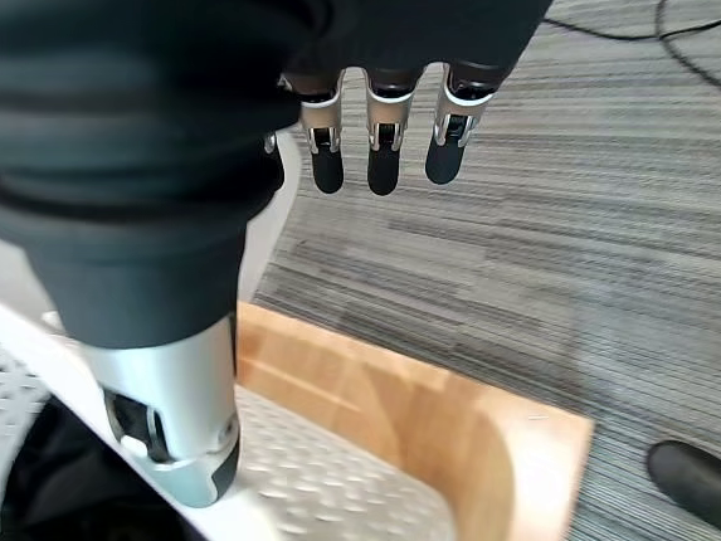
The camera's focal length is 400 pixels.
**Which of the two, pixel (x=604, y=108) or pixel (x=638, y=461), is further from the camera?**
Between pixel (x=604, y=108) and pixel (x=638, y=461), the more distant from the lens is pixel (x=604, y=108).

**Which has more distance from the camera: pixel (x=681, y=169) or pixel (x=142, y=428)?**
Of the pair pixel (x=142, y=428) and pixel (x=681, y=169), the one farther out is pixel (x=681, y=169).

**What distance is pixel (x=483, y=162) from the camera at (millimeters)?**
The range from the camera to pixel (x=483, y=162) is 655mm.

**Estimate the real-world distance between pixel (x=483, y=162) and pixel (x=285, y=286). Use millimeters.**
The straight-line distance between pixel (x=483, y=162) and pixel (x=285, y=286) is 416mm.

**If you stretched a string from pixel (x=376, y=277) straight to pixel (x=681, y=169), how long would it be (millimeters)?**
The actual distance between pixel (x=376, y=277) and pixel (x=681, y=169) is close to 438mm.

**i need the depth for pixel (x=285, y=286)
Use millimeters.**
The estimated depth of pixel (x=285, y=286) from the camera is 763mm.

